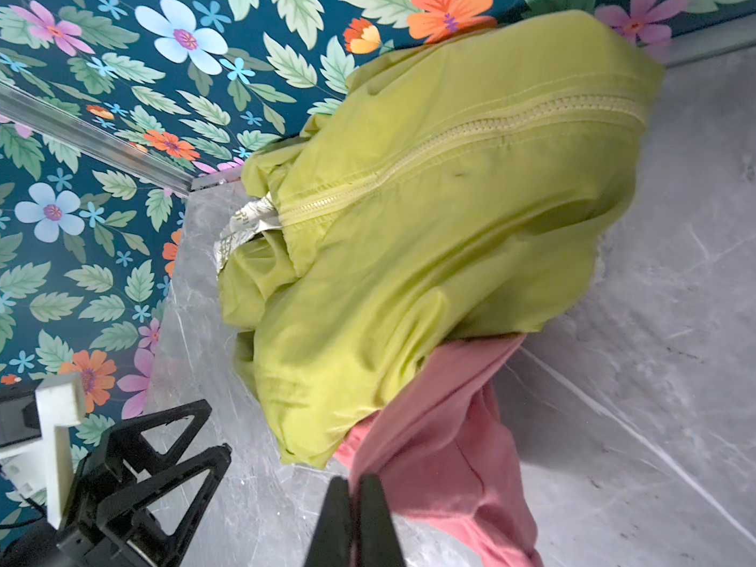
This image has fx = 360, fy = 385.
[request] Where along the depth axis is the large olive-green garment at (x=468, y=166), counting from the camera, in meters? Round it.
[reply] Around 0.23 m.
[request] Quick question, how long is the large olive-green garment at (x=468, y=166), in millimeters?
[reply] It measures roughly 398 mm.
